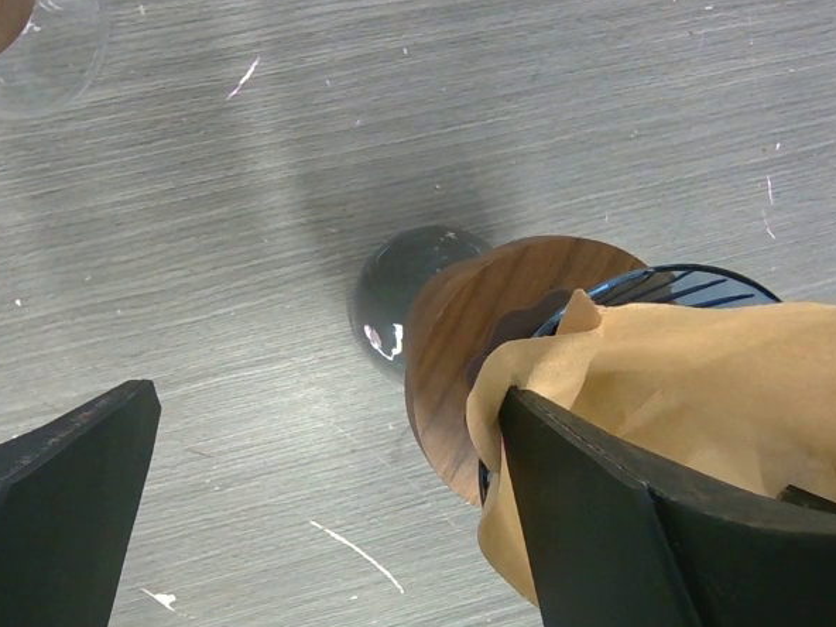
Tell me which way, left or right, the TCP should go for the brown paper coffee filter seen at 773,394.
right
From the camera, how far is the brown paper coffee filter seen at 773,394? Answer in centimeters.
14.5 cm
